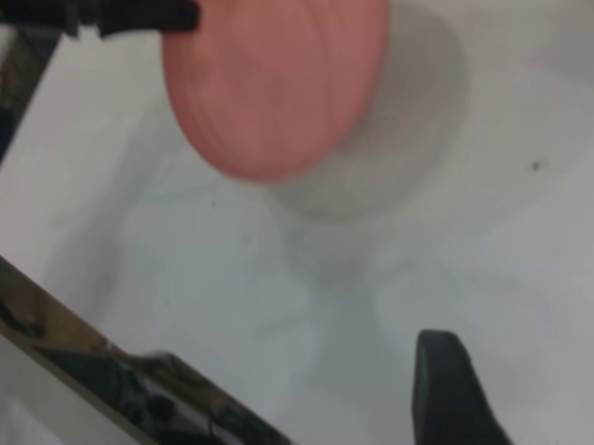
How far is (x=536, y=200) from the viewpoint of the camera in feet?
1.310

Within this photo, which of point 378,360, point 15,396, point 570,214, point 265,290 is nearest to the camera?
point 570,214

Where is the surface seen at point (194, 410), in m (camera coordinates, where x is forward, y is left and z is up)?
(1.592, 0.272, -0.500)

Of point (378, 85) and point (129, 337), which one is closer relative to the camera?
point (378, 85)

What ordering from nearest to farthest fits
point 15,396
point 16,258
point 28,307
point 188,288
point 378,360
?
point 378,360
point 188,288
point 16,258
point 15,396
point 28,307

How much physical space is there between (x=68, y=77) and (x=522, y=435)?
73.5cm

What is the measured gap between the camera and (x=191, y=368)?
0.526 m

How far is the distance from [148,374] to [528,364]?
1508 mm

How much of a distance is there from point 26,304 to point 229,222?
1612 mm

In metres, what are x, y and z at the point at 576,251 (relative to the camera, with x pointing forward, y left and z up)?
(0.374, -0.174, -0.018)

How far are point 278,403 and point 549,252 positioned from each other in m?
0.226

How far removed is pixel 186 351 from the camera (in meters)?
0.535

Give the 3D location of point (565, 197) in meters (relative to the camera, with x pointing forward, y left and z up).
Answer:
(0.389, -0.173, 0.016)

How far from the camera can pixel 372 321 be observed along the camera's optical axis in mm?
437

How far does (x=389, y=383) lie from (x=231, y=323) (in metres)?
0.159

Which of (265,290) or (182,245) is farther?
(182,245)

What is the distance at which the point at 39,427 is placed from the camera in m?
1.321

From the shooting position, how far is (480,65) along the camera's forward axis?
0.459 meters

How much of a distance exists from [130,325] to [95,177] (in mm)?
212

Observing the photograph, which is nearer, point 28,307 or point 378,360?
point 378,360

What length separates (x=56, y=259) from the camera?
2.309 feet

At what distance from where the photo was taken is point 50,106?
2.747ft

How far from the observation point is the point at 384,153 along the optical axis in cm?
48.2
